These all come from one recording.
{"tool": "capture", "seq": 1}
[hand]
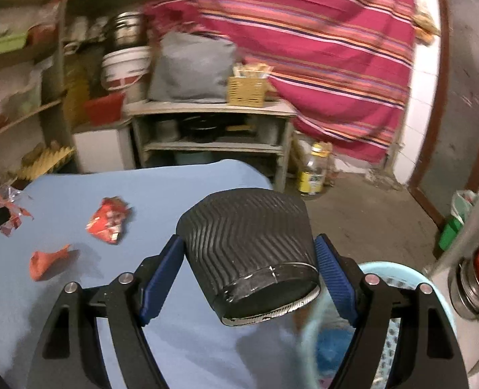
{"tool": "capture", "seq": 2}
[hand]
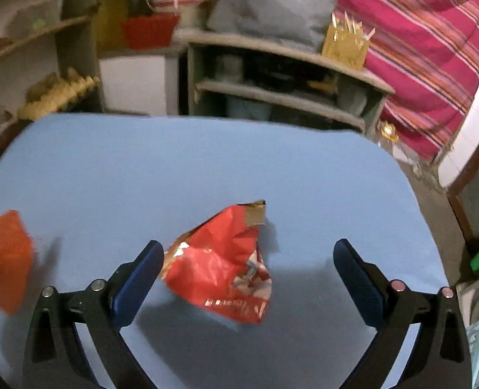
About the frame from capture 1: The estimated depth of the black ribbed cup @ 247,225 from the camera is 10 cm.
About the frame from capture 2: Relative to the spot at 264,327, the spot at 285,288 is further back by 2 cm.
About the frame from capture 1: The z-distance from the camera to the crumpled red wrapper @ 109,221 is 30 cm.
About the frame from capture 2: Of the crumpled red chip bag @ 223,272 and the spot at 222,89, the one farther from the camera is the spot at 222,89.
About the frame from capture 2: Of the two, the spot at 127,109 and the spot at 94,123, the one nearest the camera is the spot at 94,123.
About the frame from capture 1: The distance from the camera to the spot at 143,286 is 7 cm.
